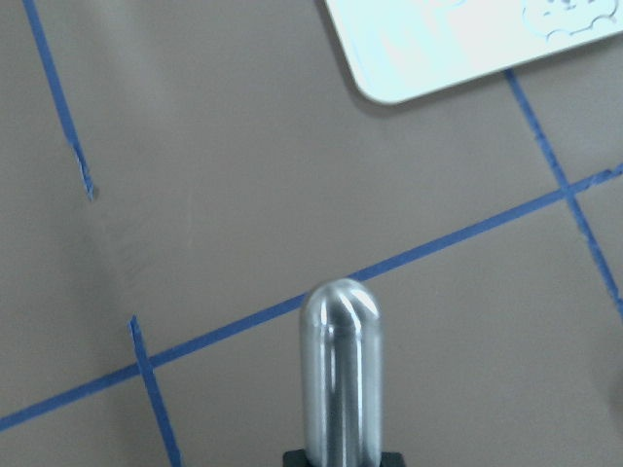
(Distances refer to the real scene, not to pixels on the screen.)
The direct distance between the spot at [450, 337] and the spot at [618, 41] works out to 366 mm.
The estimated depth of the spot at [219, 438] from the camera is 380 mm.
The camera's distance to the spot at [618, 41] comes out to 480 mm.
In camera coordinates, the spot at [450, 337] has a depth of 427 mm.
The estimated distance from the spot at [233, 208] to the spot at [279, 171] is 57 mm.
